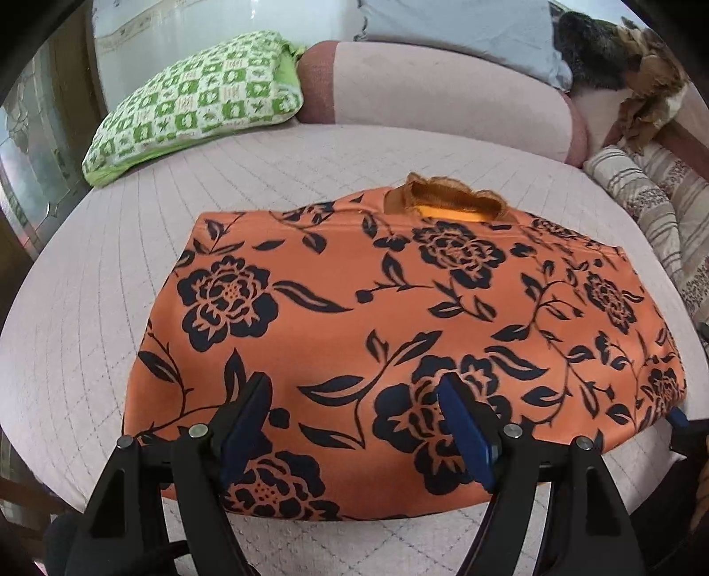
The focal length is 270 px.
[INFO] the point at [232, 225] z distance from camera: 21 centimeters.
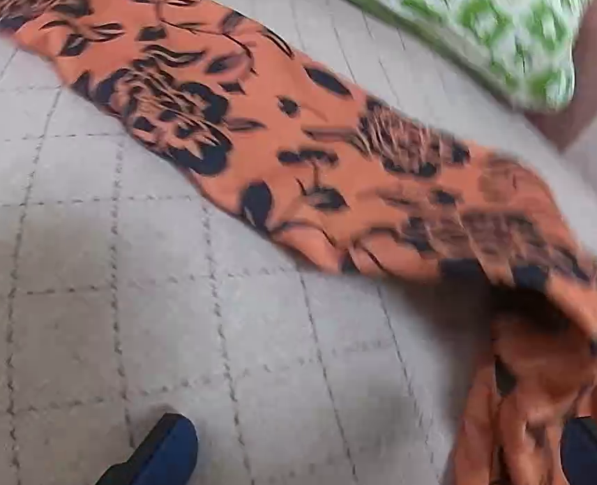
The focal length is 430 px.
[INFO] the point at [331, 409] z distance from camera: 13 centimeters.
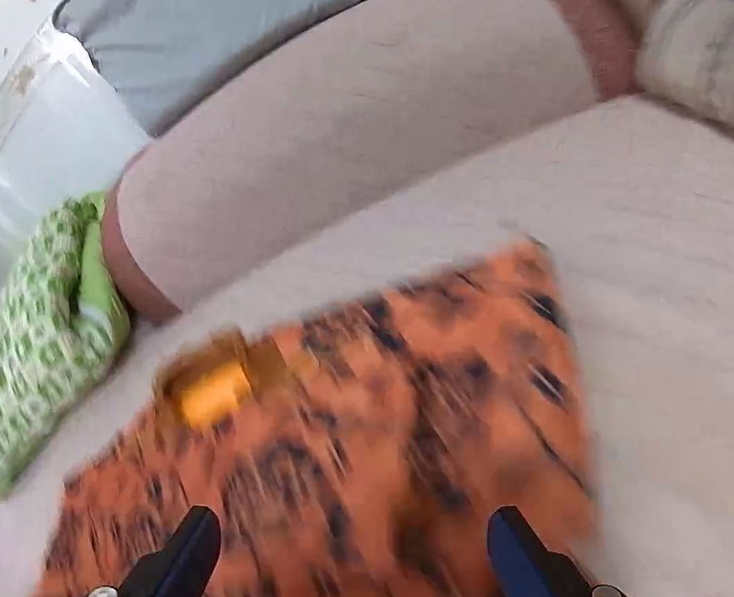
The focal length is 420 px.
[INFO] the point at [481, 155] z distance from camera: 45 centimeters.
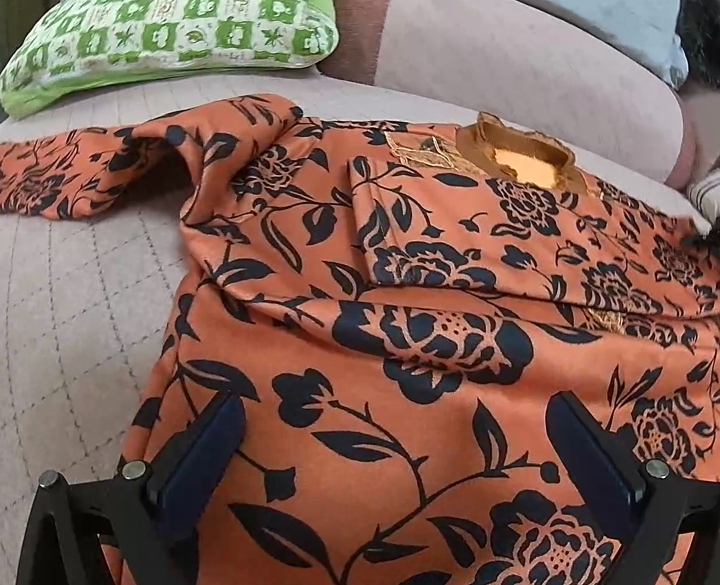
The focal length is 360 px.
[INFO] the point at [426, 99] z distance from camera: 45 centimeters.
